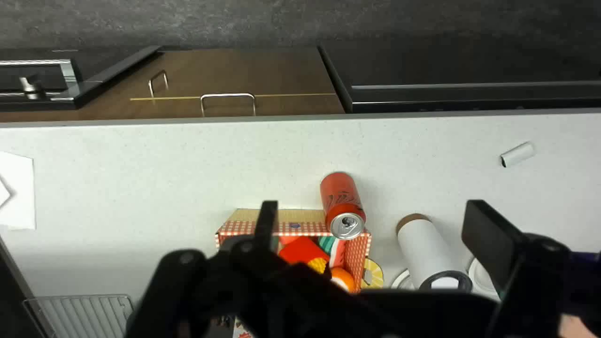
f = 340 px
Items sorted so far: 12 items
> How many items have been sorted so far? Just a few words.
12 items
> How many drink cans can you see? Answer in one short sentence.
There is one drink can.
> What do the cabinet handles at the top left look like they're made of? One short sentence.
They look like they're made of metal.
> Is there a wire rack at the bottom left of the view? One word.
Yes
> depth of the spot at pixel x=404, y=308
Give it in centimeters. Use a full sentence.
The scene depth at the spot at pixel x=404, y=308 is 9.0 cm.
